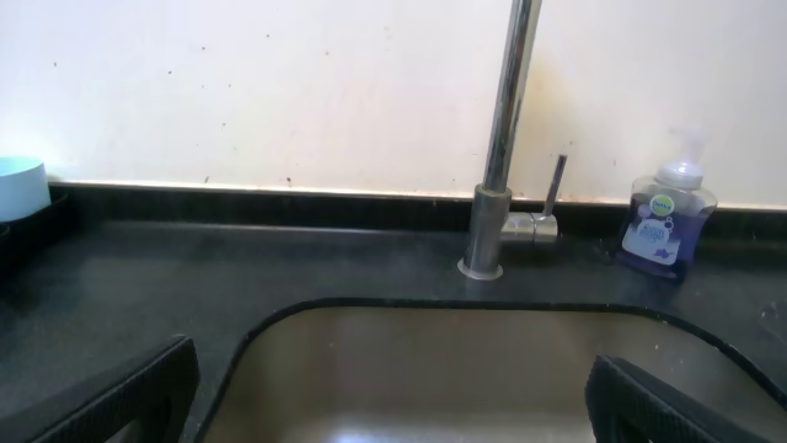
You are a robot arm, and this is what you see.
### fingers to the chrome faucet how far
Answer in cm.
32.6 centimeters

